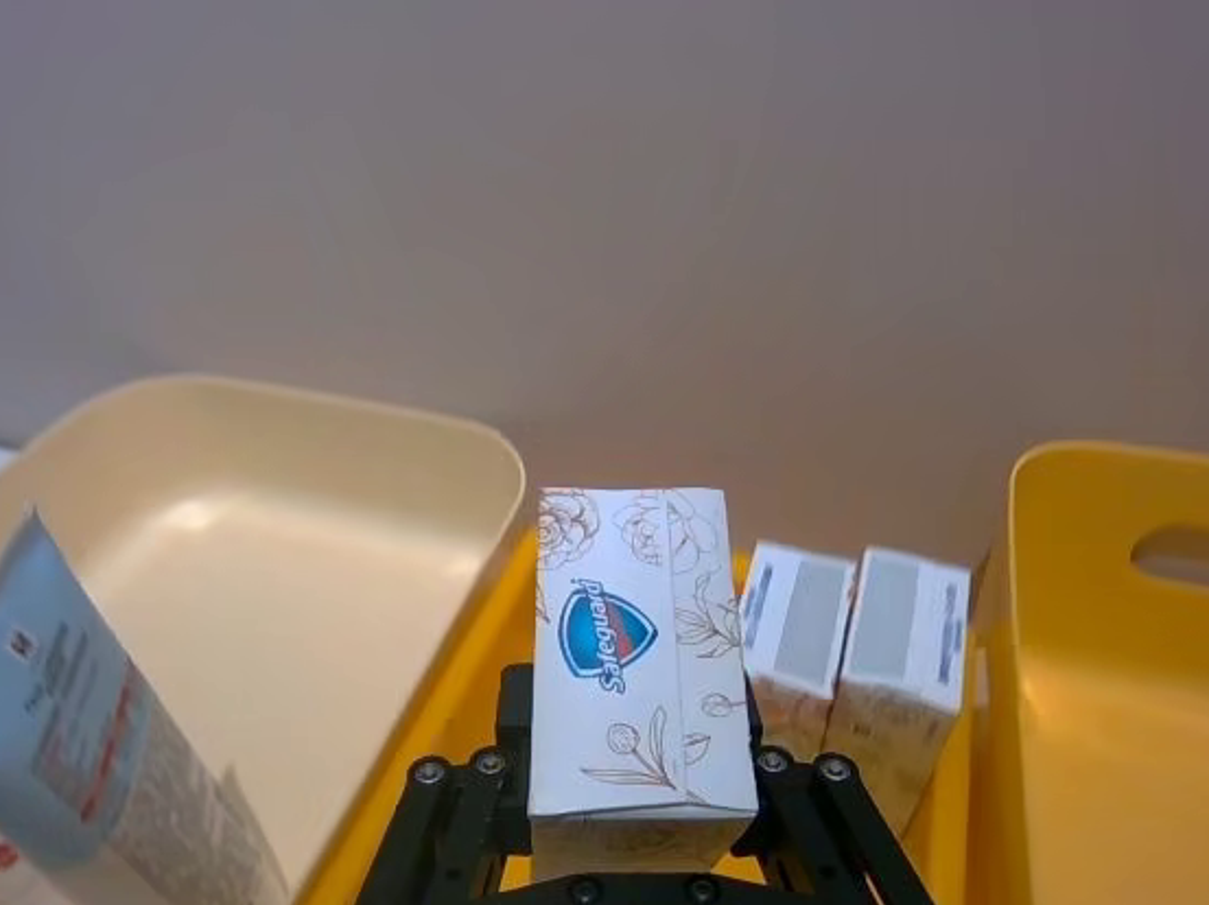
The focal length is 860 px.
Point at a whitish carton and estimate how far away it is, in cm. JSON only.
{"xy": [639, 665], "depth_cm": 14.4}
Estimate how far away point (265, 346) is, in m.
0.43
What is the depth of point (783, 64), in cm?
27.4
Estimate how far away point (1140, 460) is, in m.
0.32
